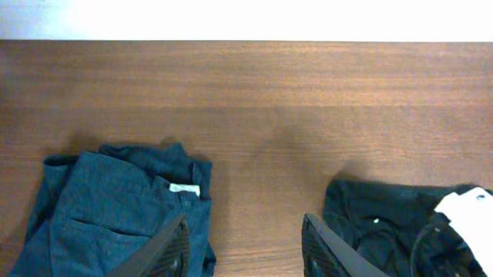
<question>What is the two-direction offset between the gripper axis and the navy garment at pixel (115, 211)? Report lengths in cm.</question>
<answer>Move the gripper 19.0 cm to the left and 18.1 cm down.</answer>
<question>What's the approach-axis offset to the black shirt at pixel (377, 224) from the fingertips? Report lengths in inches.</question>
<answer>Something like 9.0 in.</answer>
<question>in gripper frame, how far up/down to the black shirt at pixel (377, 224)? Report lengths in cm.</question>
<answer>The up/down move of the end effector in its own frame that lines it up with the black shirt at pixel (377, 224) is 22.8 cm down.</answer>
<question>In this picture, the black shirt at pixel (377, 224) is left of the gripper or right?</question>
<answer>Confirmed: right.</answer>
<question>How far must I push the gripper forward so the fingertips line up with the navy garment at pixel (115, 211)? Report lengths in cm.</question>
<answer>Around 20.5 cm forward.</answer>
